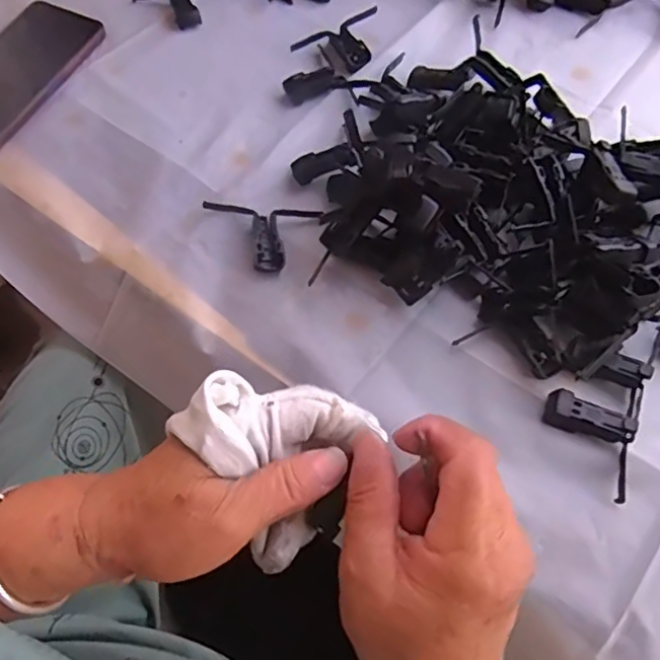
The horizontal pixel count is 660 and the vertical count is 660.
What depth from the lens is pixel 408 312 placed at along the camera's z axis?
1.313ft

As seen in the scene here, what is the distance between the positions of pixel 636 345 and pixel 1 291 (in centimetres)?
86.9

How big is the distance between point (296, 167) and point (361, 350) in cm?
15.2

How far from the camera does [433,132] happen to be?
1.476 ft

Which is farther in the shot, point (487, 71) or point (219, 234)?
point (487, 71)

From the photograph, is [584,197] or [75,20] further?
[75,20]

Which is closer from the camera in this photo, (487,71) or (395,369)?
(395,369)

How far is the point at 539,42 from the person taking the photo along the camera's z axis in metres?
0.52

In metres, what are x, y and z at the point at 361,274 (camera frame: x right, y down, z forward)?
(0.021, -0.038, 0.412)

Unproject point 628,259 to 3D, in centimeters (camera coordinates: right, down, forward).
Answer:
(18.2, -4.3, 37.9)

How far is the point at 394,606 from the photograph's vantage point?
21.9 centimetres

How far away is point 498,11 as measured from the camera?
1.774ft

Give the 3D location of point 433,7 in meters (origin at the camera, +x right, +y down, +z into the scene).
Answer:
(0.091, -0.286, 0.542)

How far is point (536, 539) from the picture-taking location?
0.33m

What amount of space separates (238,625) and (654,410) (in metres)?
0.41

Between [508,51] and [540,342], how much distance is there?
0.28 meters

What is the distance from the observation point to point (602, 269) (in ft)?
1.26

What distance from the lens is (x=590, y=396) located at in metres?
0.37

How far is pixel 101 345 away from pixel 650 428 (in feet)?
1.20

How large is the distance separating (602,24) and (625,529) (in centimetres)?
42.6

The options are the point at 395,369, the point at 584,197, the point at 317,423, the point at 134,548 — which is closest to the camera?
the point at 134,548

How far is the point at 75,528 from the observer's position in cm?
23.8

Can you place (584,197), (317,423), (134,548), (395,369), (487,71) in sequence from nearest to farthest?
(134,548)
(317,423)
(395,369)
(584,197)
(487,71)
